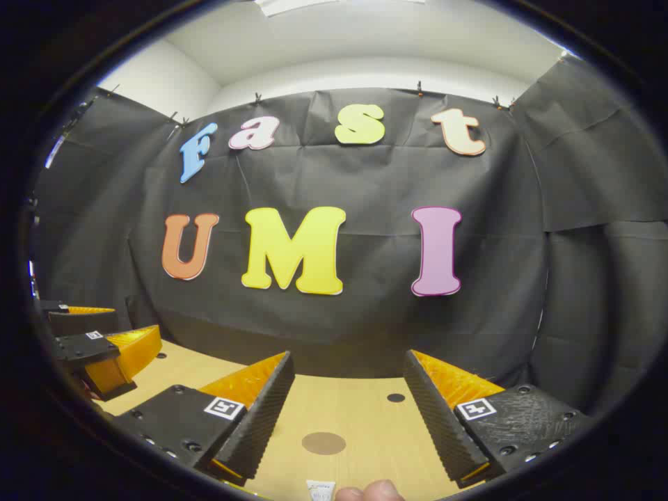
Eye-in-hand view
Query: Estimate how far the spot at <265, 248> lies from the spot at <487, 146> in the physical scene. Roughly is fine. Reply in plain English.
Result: Going straight from the spot at <487, 146> to the spot at <265, 248> covers 970 mm.
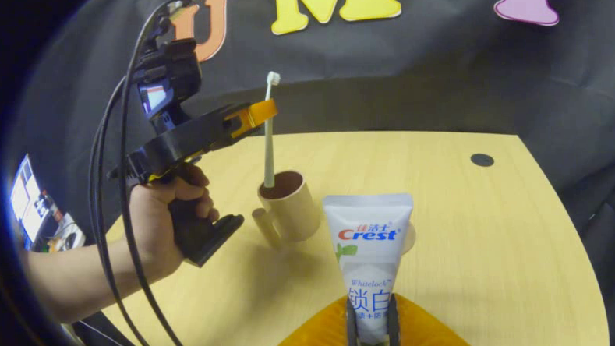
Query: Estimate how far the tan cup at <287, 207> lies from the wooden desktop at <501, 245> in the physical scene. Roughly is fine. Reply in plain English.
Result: Going straight from the wooden desktop at <501, 245> to the tan cup at <287, 207> covers 310 mm.
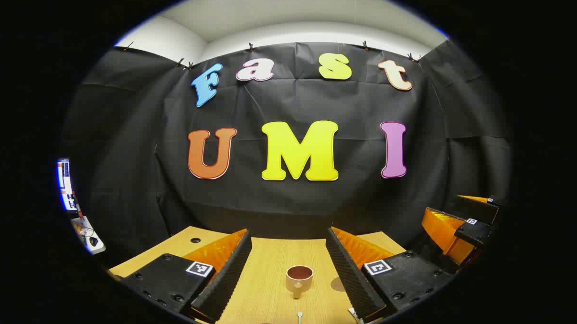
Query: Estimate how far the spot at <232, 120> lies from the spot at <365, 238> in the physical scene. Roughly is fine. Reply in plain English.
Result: Going straight from the spot at <365, 238> to the spot at <232, 120> covers 911 mm.
